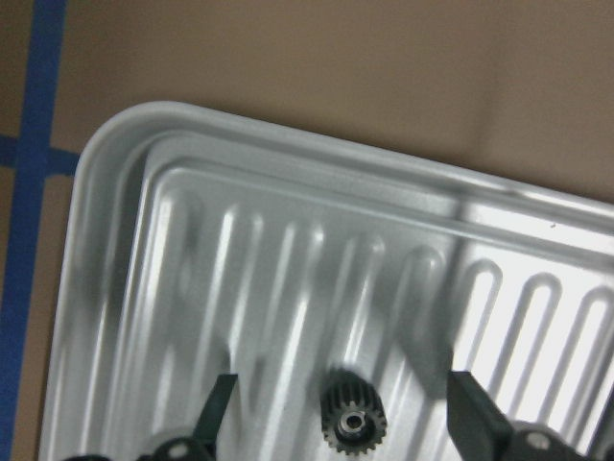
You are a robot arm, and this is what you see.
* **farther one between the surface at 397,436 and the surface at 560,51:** surface at 397,436
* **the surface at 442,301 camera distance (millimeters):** 149
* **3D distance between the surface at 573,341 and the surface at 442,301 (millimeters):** 47
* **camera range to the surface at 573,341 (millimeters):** 151
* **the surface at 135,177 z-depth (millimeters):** 142
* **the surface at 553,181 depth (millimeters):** 143
